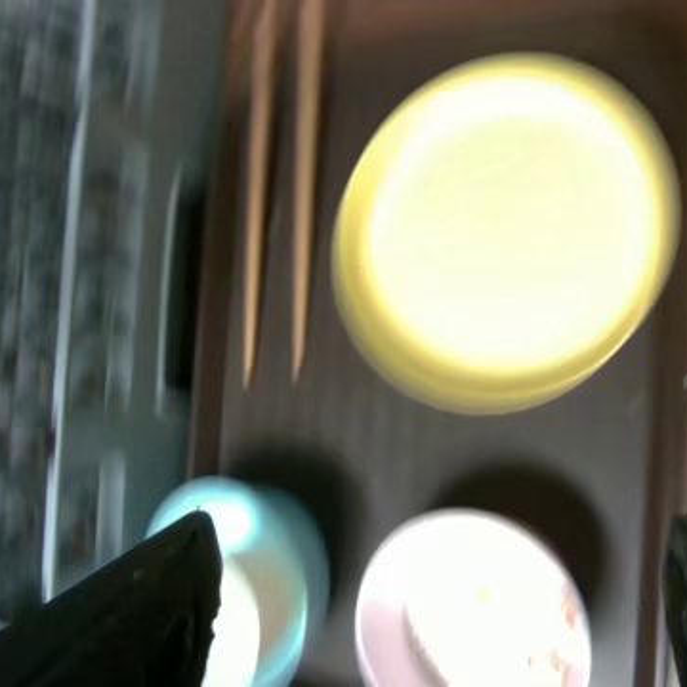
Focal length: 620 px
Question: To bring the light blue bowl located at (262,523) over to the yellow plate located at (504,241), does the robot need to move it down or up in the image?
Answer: up

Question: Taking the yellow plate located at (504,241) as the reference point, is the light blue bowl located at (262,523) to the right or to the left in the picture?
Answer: left

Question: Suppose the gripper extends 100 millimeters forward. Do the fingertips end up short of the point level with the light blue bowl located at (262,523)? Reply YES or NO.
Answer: YES.

